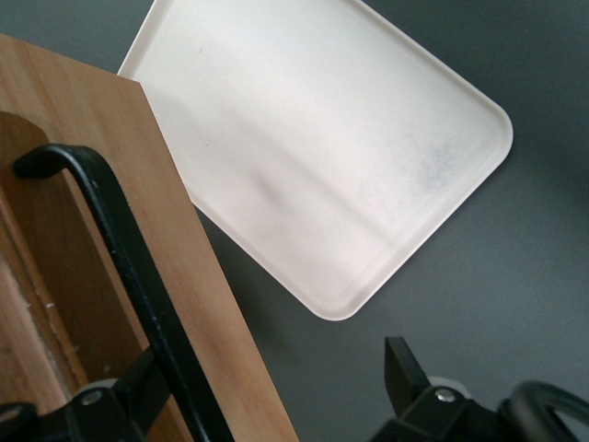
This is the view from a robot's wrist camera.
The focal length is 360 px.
Report the point-to-point distance between point x=38, y=271 and point x=504, y=128.
A. 34.9 centimetres
B. 69.9 centimetres
=> A. 34.9 centimetres
What is the depth value of point x=478, y=241?
A. 16.2 centimetres
B. 33.9 centimetres
C. 7.7 centimetres
=> B. 33.9 centimetres
Judging from the image, how far is point x=517, y=310 from point x=430, y=339?
A. 8.8 centimetres
B. 5.3 centimetres
=> A. 8.8 centimetres
which is deeper point x=6, y=229 or point x=517, y=310
A. point x=517, y=310
B. point x=6, y=229
=> A. point x=517, y=310
So how far away from us is point x=390, y=148 in this picture?
A. 10.6 centimetres
B. 62.8 centimetres
C. 19.1 centimetres
D. 34.7 centimetres
=> D. 34.7 centimetres
Please verify whether the lens is less than 20 centimetres from point x=38, y=271.
A. Yes
B. No
=> A. Yes
Does point x=504, y=128 lie beyond 50 centimetres of the camera?
A. No
B. Yes
=> A. No
distance from camera to point x=430, y=339?
A. 36.8 centimetres
B. 72.5 centimetres
C. 51.7 centimetres
D. 101.9 centimetres
=> A. 36.8 centimetres
